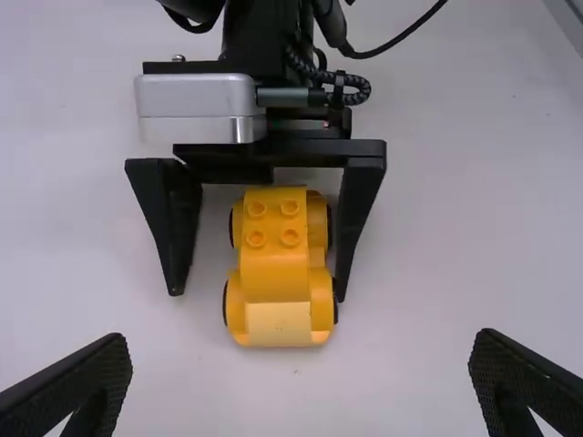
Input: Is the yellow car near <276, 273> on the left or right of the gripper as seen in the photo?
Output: left
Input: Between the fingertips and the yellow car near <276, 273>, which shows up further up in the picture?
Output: the yellow car near <276, 273>
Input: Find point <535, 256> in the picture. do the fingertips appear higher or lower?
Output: lower
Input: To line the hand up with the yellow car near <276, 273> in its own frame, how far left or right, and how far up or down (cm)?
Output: 1.1 left, 2.5 down
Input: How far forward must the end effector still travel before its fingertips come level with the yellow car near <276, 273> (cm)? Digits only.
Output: 7.3
